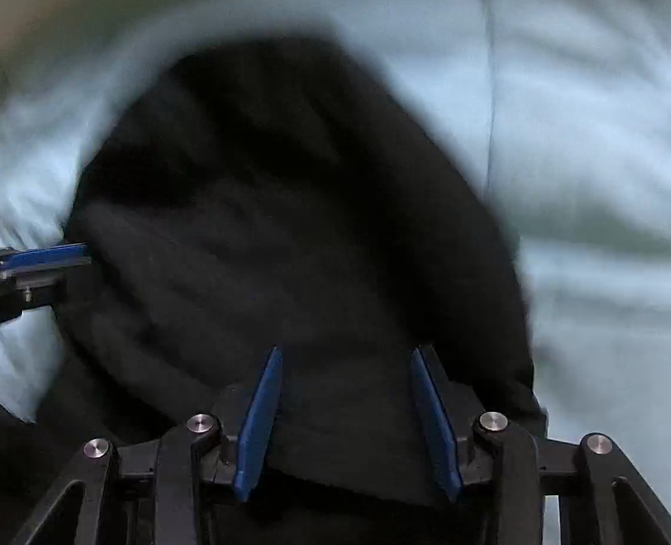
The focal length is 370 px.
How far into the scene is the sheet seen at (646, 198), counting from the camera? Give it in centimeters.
Depth: 11.6 cm.
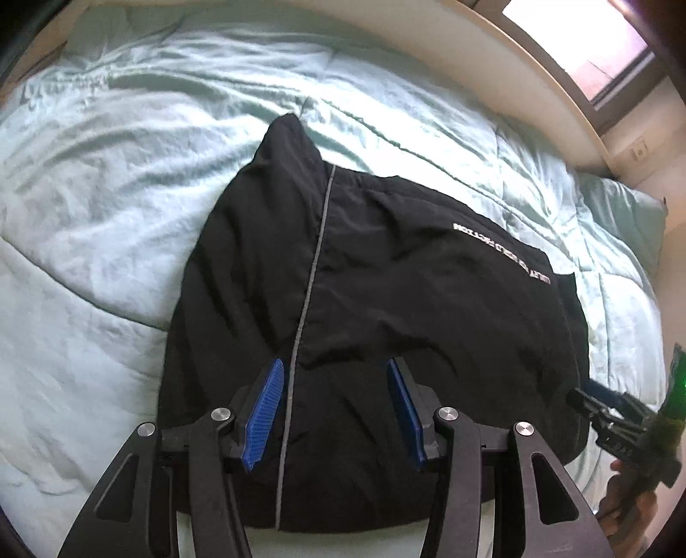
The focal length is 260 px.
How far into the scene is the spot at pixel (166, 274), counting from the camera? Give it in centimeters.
Depth: 18.4 cm.
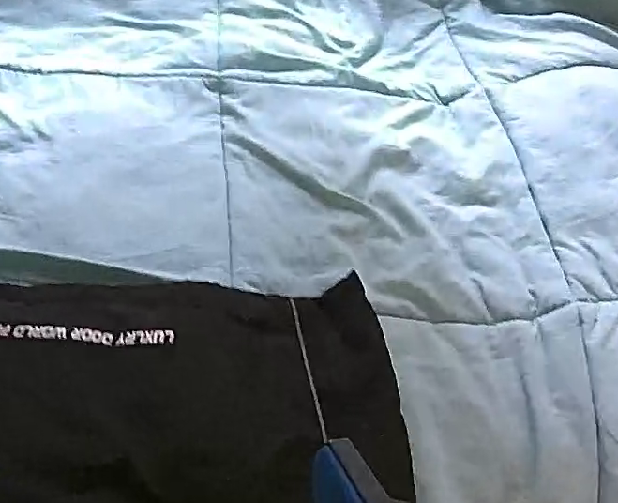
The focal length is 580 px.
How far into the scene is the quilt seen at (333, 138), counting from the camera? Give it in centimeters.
Depth: 65.9 cm.
